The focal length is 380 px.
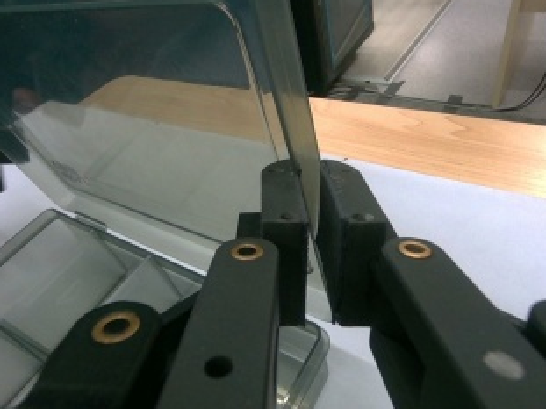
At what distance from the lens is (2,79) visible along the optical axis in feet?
0.581

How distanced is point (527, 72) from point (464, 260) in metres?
1.636

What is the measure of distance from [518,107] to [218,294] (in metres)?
1.584

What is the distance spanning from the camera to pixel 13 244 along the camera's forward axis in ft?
0.750

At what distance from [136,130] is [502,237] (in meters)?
0.193

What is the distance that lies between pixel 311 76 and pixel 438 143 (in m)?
1.308

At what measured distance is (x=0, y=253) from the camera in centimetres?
22.4

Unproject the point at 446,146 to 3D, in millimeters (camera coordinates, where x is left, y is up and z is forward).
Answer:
(-137, 45, 296)

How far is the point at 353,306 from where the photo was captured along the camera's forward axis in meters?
0.082

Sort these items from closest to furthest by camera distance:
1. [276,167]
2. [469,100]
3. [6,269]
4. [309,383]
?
[276,167] < [309,383] < [6,269] < [469,100]

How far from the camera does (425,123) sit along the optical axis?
12.63 inches

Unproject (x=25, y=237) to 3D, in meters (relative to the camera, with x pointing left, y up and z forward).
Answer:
(0.150, -0.020, 0.233)

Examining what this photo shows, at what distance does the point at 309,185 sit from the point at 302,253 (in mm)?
26

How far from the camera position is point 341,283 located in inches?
3.18

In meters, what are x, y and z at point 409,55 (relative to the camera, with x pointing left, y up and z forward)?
(-0.641, 0.698, 1.761)

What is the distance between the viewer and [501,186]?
25.7 cm

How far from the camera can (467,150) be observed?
0.944 feet

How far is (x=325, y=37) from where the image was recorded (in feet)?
4.716

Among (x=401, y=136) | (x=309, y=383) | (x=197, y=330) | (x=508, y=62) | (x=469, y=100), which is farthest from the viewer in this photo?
(x=469, y=100)

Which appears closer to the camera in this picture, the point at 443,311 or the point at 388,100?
the point at 443,311

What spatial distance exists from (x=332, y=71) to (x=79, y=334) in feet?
5.400

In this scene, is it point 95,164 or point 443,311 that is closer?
point 443,311

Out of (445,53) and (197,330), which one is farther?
(445,53)
